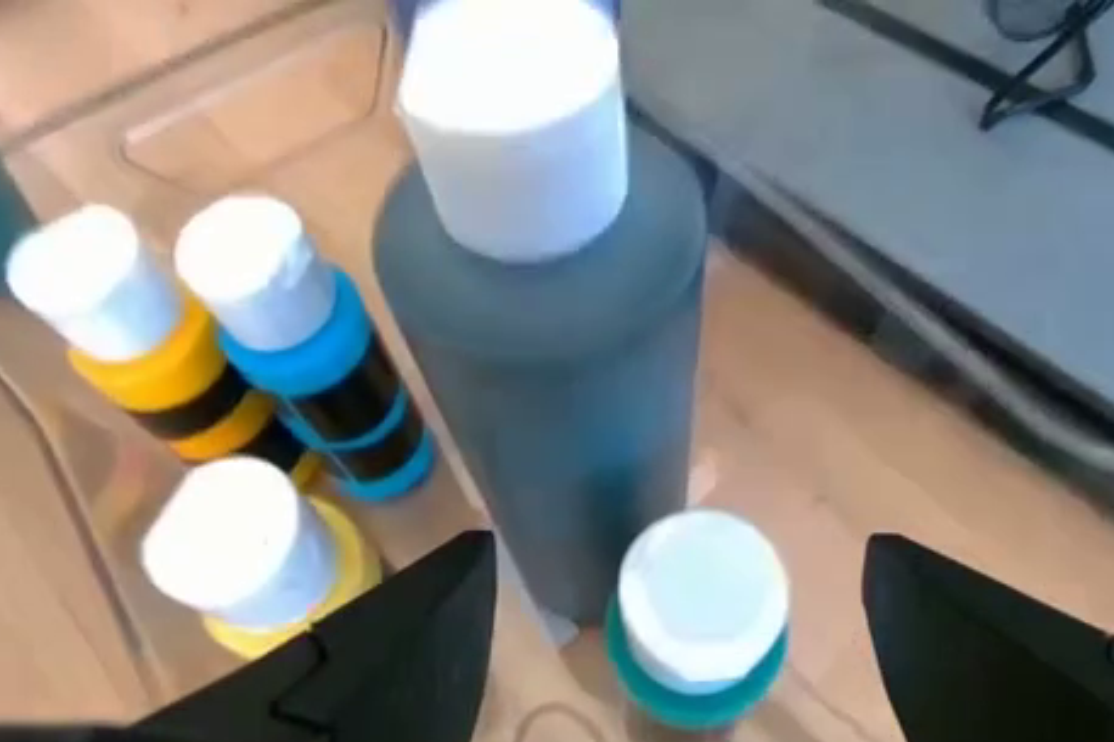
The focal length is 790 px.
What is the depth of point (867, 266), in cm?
26.3
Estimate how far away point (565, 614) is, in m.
0.225
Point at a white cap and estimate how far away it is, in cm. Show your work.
Position in the image: (512, 86)
Edge pixels: (409, 131), (623, 131)
Size in pixels = 623 - 409 = 214 px
Physical size: about 2.6 cm
Distance from the camera = focal length * physical size / size in pixels = 790 * 2.6 / 214 = 9.6 cm
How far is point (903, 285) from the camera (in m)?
0.256
